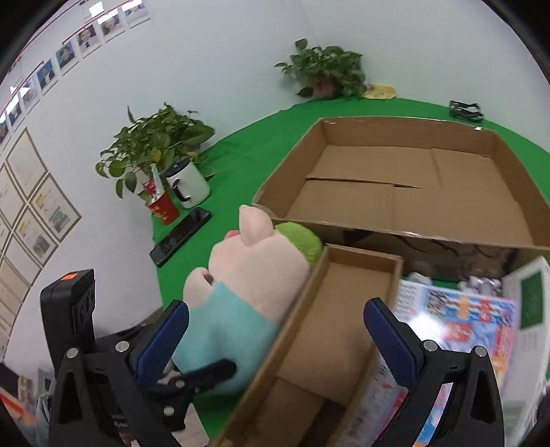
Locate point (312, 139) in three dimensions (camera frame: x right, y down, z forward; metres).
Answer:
(0.088, -0.239, 0.459)

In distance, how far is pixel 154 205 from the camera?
1.760 ft

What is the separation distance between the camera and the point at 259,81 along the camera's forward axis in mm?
944

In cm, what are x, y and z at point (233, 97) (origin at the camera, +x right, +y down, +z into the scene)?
(-22.6, -75.7, 92.8)

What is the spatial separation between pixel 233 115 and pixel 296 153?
2.623ft

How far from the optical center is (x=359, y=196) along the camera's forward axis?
1.204 feet

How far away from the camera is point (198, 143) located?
710 mm

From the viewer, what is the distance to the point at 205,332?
0.631 ft

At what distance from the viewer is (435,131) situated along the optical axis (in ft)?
1.136

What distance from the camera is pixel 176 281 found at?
1.284 ft

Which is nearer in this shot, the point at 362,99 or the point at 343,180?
the point at 343,180

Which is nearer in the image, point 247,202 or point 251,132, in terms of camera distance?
point 247,202

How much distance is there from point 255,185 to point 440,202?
432mm

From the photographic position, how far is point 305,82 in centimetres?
107.6

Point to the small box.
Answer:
(344, 309)

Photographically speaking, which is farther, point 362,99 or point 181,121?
point 362,99

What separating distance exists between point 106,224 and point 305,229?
42.43 inches

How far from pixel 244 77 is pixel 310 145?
82.6 centimetres
